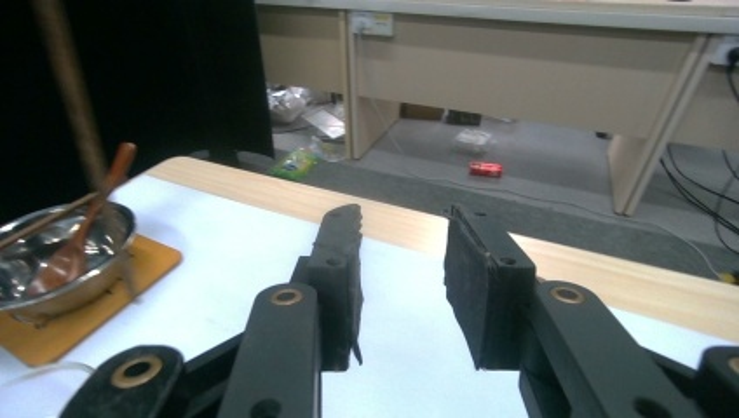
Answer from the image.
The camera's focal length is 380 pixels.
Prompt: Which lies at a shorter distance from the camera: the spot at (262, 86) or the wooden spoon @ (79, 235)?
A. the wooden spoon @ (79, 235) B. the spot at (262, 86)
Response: A.

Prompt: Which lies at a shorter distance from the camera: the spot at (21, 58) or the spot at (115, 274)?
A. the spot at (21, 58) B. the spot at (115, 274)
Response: B.

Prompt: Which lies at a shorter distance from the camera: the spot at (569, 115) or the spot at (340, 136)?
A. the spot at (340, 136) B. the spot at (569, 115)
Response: B.

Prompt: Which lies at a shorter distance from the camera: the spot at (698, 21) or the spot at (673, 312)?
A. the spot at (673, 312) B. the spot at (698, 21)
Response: A.

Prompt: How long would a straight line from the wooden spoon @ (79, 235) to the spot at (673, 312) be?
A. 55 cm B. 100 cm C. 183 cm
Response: A.

